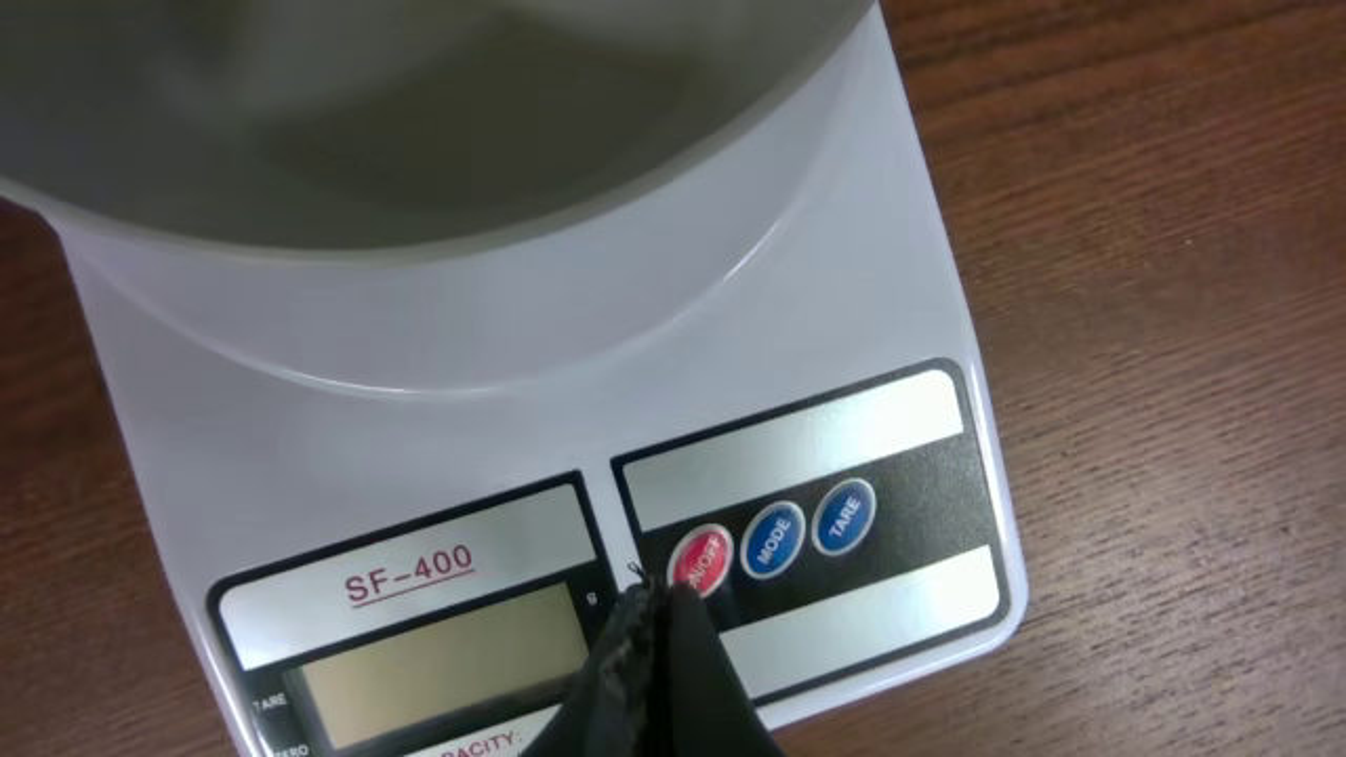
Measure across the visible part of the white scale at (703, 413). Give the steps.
Actual size: about 15.4 cm
Opposite edges: (156, 538), (973, 329)
Size in the image = sqrt((973 - 156)^2 + (538 - 329)^2) = 843 px
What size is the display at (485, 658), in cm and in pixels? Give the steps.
Actual size: about 5.1 cm
Opposite edges: (314, 712), (581, 629)
Size in the image = sqrt((581 - 314)^2 + (712 - 629)^2) = 280 px
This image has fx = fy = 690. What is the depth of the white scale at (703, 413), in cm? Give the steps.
Distance = focal length * actual size / size in the image = 690 * 15.4 / 843 = 12.6 cm
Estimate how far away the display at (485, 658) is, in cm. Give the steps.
Distance = focal length * actual size / size in the image = 690 * 5.1 / 280 = 12.6 cm
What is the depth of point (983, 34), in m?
0.156
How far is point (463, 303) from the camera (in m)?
0.111
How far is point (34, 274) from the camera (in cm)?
13.9
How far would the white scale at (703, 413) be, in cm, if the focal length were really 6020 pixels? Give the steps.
Distance = focal length * actual size / size in the image = 6020 * 15.4 / 843 = 110.0 cm
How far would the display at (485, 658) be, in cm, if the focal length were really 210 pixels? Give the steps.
Distance = focal length * actual size / size in the image = 210 * 5.1 / 280 = 3.8 cm
